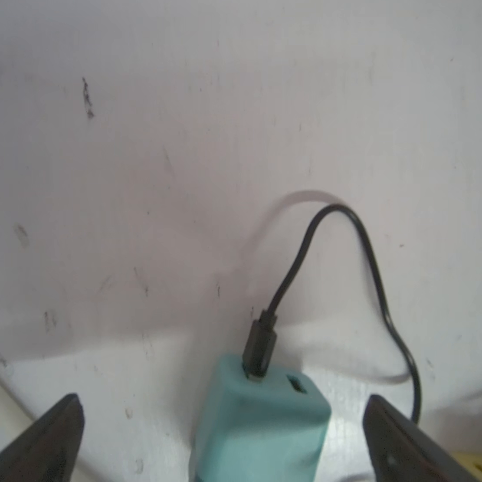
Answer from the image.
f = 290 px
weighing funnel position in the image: not in the image
the teal charger at <259, 426> lateral side relative to the gripper: right
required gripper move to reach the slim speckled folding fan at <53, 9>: not in view
